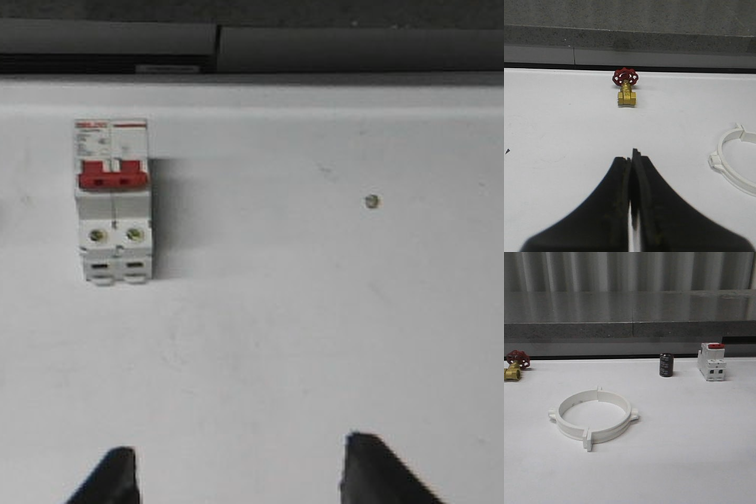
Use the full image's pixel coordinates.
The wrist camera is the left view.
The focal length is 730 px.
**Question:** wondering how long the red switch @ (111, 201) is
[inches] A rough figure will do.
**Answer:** 3

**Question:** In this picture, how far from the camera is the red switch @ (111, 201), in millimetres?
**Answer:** 345

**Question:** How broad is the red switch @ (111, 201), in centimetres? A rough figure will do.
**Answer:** 4

